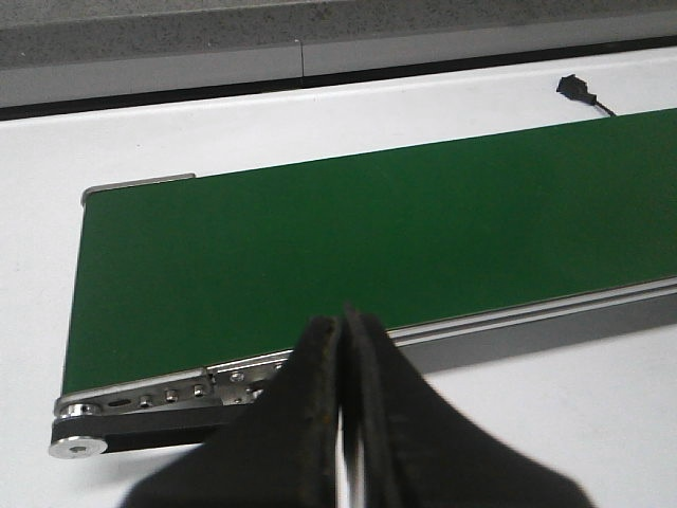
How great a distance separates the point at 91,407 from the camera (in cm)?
27.5

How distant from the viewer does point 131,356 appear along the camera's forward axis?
292 millimetres

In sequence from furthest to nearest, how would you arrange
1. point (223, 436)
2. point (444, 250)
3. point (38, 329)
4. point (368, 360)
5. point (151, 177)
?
point (151, 177) > point (38, 329) > point (444, 250) > point (368, 360) > point (223, 436)

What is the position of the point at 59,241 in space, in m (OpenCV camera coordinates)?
(-0.229, 0.009, 0.428)

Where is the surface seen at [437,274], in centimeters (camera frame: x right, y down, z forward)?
(6.2, 2.8, 32.7)

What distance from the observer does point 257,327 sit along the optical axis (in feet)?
0.996

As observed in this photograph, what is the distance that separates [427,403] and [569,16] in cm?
58.1

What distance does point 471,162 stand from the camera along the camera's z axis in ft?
1.278

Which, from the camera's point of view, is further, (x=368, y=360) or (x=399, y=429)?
(x=368, y=360)

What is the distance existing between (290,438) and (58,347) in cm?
36.3

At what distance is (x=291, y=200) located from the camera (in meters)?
0.367

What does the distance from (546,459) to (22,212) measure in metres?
0.446

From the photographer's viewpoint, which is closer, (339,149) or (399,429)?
(399,429)

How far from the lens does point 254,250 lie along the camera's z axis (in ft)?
1.113

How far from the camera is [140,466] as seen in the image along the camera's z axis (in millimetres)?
321

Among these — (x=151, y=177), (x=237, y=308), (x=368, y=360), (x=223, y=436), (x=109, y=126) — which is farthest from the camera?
(x=109, y=126)

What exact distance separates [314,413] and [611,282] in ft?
0.991

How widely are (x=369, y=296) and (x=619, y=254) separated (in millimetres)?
164

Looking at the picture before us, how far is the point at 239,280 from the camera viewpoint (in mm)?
324

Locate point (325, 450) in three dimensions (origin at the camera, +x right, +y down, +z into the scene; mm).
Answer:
(-2, 29, 68)

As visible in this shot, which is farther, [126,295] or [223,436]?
[126,295]

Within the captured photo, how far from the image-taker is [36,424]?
13.23 inches

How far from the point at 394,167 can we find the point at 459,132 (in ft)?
0.518
